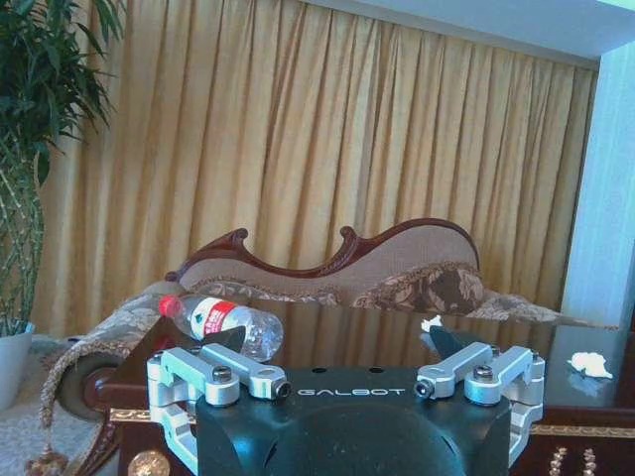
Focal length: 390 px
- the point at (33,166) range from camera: 5.8 ft
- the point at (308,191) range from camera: 8.6 ft
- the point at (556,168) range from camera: 9.6 ft
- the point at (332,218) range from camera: 8.6 ft
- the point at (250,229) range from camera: 8.2 ft
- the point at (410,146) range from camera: 9.0 ft
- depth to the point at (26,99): 5.2 ft
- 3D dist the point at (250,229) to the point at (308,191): 1.5 ft
